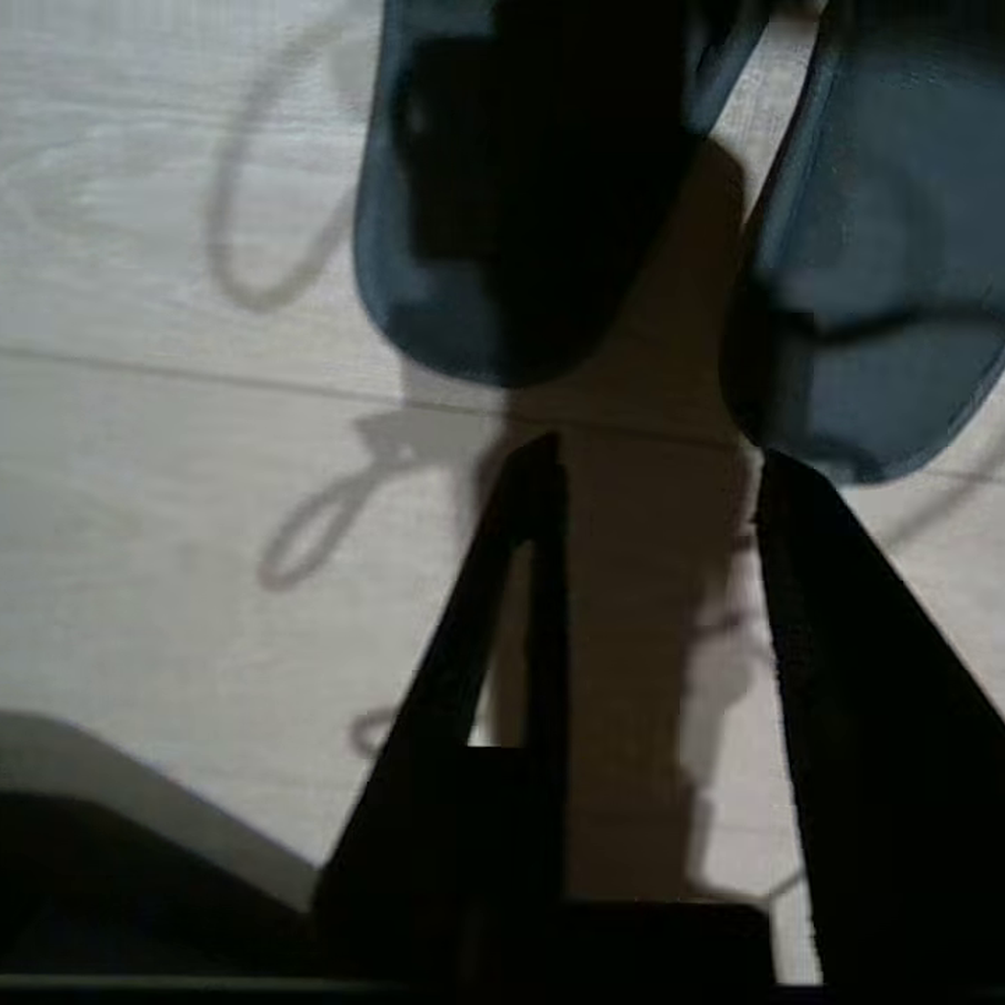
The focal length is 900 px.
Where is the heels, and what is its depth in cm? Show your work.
Location: (536, 169)
Edge pixels: (363, 154), (673, 199)
Size in the image = √((673 − 363)² + (199 − 154)²) = 313 px
Real size ≈ 8.5 cm
Depth = focal length × real size ÷ size in the image = 900 × 8.5 ÷ 313 = 24.4 cm
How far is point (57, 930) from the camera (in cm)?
39.2
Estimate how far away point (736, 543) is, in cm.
32.1
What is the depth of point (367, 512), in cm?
31.7
